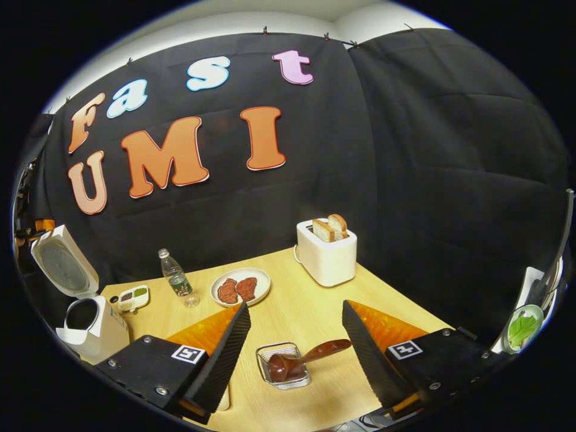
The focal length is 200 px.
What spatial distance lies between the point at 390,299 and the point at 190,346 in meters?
0.507

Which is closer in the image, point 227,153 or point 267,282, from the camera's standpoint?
point 267,282

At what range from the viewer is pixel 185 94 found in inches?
22.69

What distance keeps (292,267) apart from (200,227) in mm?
436

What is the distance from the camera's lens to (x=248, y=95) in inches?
26.26

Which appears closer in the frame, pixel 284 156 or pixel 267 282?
pixel 267 282

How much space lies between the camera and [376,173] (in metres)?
0.936

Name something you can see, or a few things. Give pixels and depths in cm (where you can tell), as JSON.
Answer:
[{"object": "white toaster", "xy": [326, 255], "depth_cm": 49.7}, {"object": "small wire chopstick holder", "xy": [296, 384]}, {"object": "little condiment dish", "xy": [134, 299]}, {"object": "small water bottle", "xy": [177, 277]}, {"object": "open rice cooker", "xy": [101, 329]}, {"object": "green leaf", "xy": [524, 326]}]

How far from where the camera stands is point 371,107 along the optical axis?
2.643 feet

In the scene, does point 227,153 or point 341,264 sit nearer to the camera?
point 341,264

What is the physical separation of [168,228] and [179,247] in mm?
108

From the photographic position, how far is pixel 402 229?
84.3 centimetres

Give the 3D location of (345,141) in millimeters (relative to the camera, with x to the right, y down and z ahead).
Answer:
(286, -420, 870)

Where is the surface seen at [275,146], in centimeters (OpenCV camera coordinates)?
(-5.4, -34.0, 78.0)

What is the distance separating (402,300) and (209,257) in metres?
0.788

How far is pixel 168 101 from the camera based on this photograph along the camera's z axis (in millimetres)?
561

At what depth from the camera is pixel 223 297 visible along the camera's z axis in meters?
0.525

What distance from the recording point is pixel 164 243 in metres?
0.734
